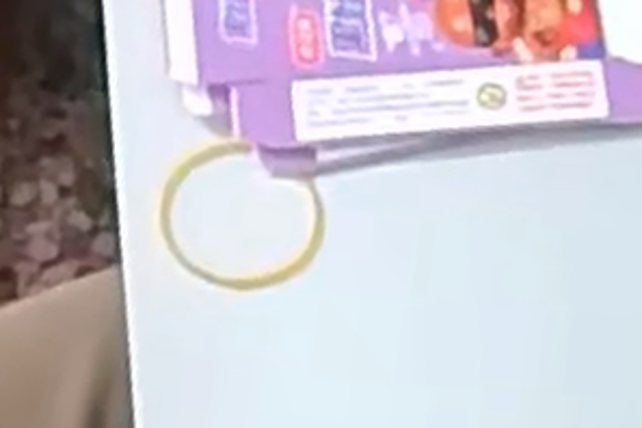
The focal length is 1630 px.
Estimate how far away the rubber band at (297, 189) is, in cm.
43.4
